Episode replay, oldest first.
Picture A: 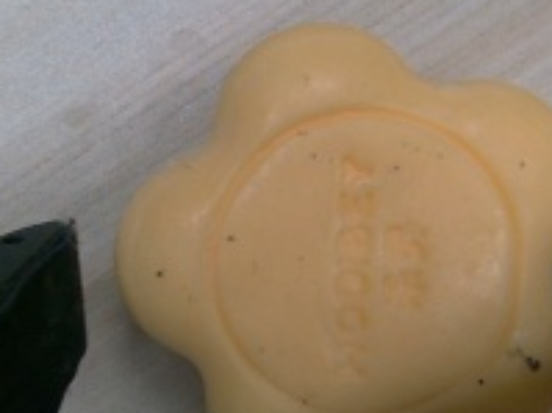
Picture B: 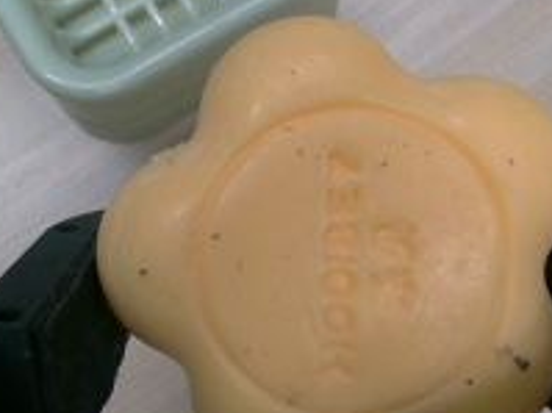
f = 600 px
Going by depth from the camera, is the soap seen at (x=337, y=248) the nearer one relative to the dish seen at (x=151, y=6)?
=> yes
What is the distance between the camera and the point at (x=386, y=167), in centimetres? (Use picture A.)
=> 7.7
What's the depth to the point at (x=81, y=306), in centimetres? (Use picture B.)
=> 7.9
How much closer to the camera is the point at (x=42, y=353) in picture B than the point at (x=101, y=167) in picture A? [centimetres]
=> 4.2
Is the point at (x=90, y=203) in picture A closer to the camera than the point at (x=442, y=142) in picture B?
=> no
